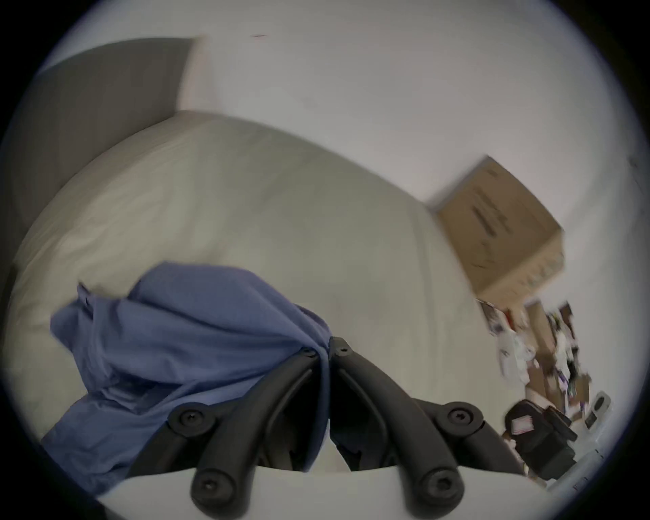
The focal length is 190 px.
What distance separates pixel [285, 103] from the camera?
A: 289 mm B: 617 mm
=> B
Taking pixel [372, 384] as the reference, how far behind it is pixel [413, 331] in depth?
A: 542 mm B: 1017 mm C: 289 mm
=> C
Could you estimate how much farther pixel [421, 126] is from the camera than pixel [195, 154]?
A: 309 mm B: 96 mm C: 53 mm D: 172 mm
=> A
